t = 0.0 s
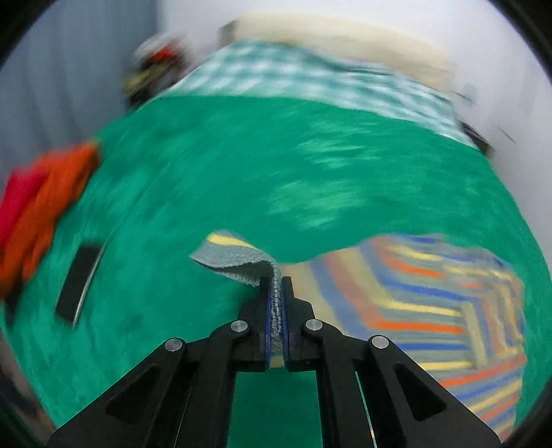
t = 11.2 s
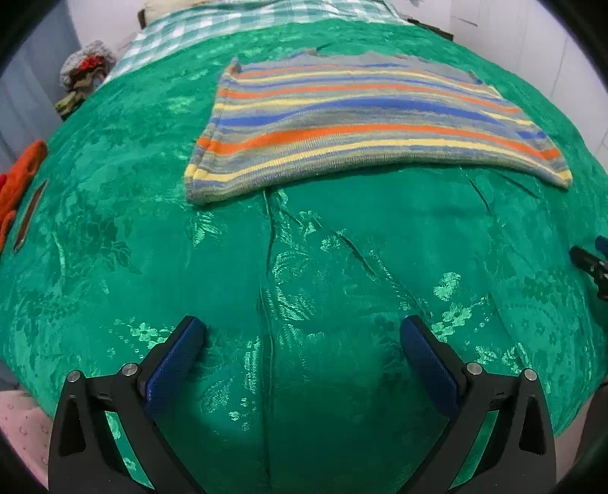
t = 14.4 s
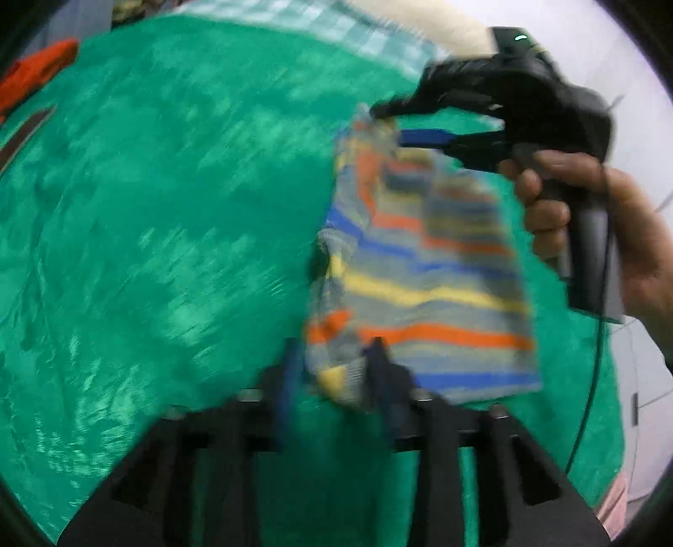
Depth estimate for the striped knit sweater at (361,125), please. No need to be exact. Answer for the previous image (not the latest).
~126 mm
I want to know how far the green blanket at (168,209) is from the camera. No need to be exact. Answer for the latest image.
~115 mm
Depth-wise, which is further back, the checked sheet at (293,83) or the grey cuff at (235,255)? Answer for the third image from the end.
The checked sheet
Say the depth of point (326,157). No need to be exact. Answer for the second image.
~112 mm
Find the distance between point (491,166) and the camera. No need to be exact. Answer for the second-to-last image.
~112 mm
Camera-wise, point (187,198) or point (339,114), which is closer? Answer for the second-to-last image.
Point (187,198)
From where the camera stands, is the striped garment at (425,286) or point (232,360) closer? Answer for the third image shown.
Point (232,360)
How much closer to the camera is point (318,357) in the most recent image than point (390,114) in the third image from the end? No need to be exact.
613 mm
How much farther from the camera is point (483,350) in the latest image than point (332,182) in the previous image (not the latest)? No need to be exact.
36 mm
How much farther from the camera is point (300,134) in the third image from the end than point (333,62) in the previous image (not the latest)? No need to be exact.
285 mm
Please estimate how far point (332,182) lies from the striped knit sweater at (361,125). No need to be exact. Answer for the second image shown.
~52 mm
